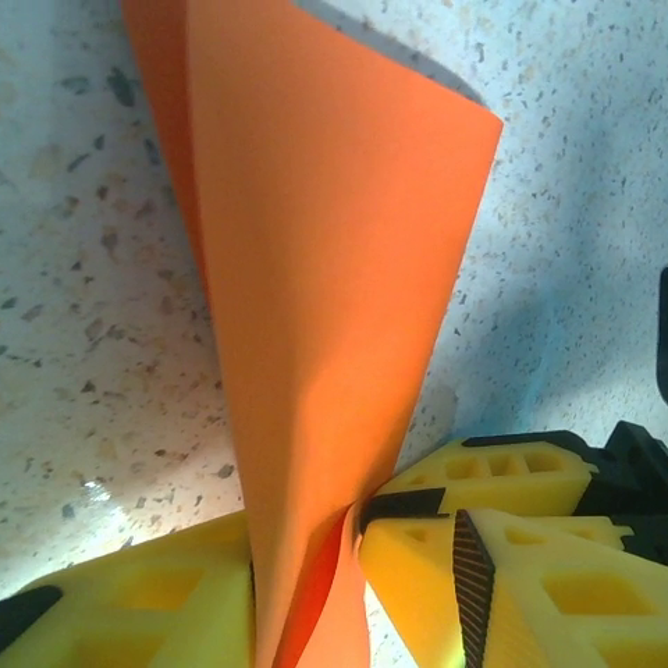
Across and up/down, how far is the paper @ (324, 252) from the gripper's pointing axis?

left 0.010 metres, then up 0.039 metres

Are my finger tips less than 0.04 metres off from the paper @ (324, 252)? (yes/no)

no

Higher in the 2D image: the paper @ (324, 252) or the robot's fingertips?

the paper @ (324, 252)

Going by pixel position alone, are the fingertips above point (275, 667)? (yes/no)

yes

